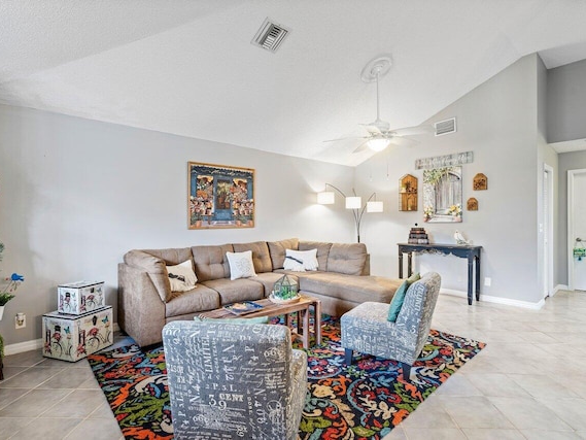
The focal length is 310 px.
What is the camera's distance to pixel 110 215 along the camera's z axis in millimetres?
3539

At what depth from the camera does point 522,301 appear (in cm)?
442

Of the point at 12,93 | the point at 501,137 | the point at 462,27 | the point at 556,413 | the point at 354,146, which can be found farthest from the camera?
the point at 354,146

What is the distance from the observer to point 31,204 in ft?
9.98

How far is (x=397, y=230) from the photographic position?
586cm

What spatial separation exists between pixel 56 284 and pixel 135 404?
182 centimetres

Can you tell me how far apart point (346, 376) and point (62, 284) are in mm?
2904

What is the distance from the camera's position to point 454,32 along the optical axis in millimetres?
3588

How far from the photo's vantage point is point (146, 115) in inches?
141

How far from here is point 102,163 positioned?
11.4 ft

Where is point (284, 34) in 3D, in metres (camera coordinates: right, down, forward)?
(-0.08, -1.80, 2.99)

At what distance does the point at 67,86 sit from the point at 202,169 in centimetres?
176

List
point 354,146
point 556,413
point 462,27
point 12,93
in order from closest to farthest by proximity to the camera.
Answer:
point 556,413, point 12,93, point 462,27, point 354,146

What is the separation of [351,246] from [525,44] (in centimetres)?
358

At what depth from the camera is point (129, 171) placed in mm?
3675

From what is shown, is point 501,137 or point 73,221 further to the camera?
point 501,137

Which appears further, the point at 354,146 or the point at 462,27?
the point at 354,146

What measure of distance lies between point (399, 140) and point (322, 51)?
130 centimetres

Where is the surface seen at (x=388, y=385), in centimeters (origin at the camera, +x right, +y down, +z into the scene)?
(74, 128, 237)

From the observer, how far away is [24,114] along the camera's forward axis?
9.91 feet

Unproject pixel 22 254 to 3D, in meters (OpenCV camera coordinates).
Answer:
(-2.64, 0.33, 2.99)

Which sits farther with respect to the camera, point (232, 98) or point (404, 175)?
point (404, 175)

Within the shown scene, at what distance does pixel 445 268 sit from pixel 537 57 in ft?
10.9
